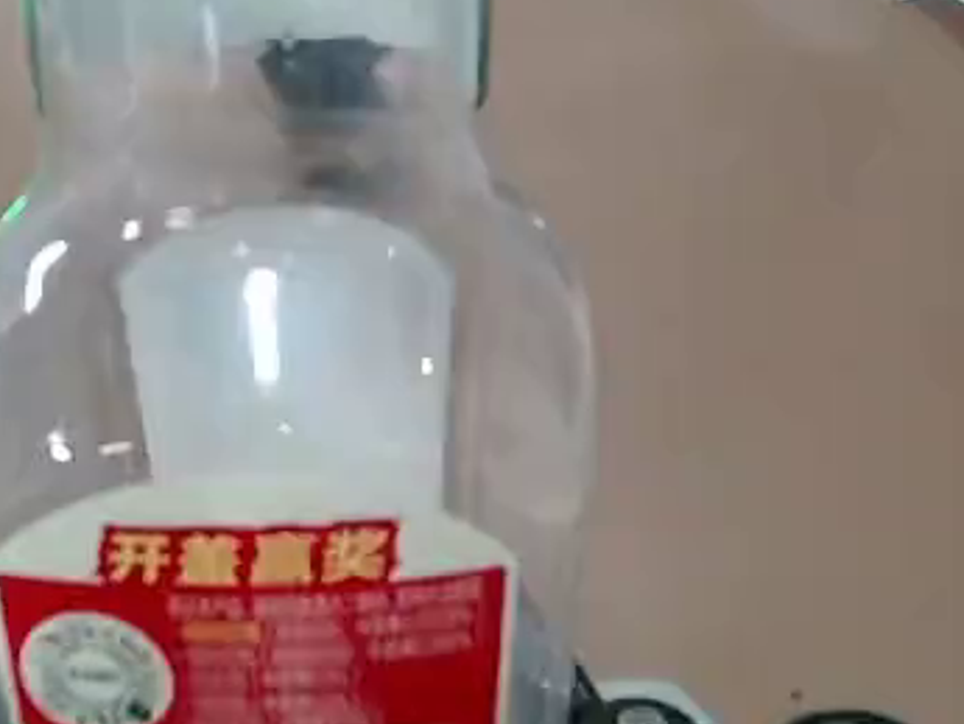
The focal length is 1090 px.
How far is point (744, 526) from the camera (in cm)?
39.7
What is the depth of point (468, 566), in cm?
10.0
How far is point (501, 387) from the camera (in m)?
0.105
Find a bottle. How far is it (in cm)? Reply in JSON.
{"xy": [269, 443], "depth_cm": 9.8}
